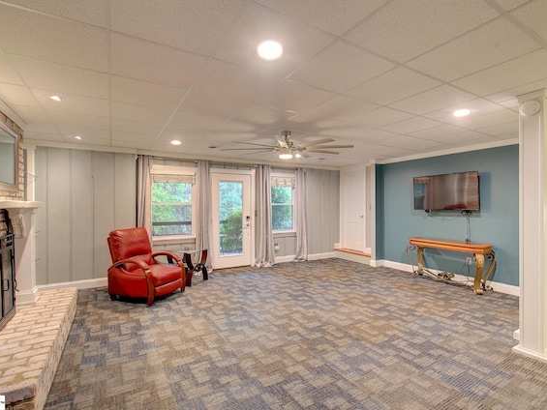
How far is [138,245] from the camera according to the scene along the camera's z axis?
4528 mm

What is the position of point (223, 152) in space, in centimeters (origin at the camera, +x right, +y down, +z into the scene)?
(-96, -100, 537)

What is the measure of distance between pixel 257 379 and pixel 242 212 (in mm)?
4306

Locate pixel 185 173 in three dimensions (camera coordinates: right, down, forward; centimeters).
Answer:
(-177, -63, 567)

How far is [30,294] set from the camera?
3.19m

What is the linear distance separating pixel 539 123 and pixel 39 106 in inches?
188

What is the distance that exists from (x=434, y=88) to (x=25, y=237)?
458 cm

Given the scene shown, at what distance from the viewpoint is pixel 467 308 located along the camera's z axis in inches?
149

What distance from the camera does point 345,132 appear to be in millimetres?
3968

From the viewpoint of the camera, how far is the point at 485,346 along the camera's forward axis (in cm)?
277

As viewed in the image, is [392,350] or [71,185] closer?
[392,350]

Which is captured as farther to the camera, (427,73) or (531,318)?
(531,318)

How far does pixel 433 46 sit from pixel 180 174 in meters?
4.79

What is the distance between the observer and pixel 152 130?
3825mm

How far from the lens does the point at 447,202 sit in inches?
202

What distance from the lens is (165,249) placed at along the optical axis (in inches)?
217

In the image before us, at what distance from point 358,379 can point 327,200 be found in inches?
215

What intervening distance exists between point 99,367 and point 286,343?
167 centimetres

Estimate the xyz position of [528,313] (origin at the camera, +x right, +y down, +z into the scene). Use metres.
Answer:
(2.31, 0.99, 2.61)

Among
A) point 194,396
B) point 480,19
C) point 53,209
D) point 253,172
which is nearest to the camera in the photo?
point 480,19

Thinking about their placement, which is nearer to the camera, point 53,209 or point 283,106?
point 283,106

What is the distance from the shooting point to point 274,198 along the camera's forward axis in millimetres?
6891

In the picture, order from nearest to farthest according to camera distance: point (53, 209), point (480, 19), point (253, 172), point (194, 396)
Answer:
point (480, 19) < point (194, 396) < point (53, 209) < point (253, 172)
